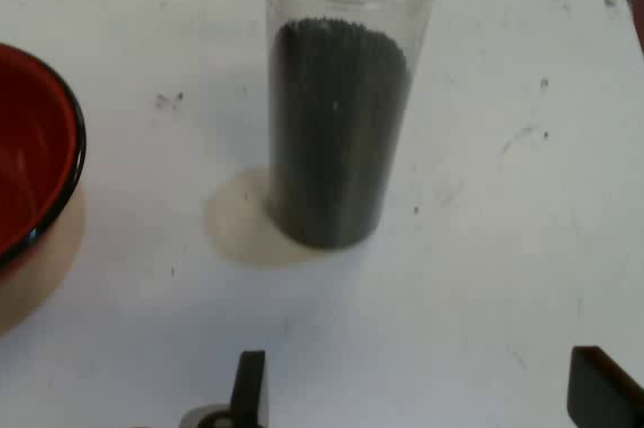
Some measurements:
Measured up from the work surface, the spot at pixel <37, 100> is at 1.8 inches.
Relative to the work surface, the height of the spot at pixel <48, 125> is 1.6 inches.
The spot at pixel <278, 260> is 0.0 inches above the work surface.
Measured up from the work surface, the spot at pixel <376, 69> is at 5.1 inches.
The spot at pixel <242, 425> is 7.4 inches above the work surface.
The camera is 12.5 inches above the work surface.
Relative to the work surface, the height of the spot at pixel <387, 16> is 6.0 inches.
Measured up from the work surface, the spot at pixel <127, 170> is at 0.0 inches.
